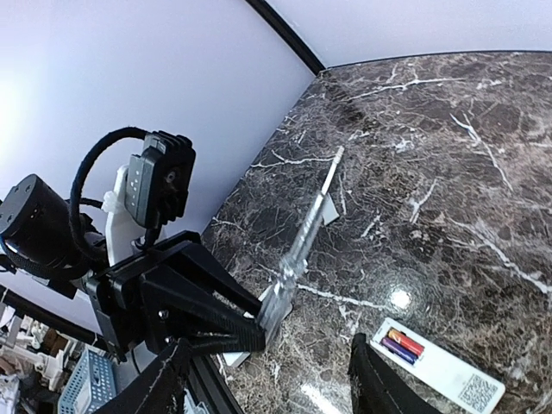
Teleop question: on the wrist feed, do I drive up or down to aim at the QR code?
Down.
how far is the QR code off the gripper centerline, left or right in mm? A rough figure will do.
179 mm to the right.
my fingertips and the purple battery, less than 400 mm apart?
Yes.
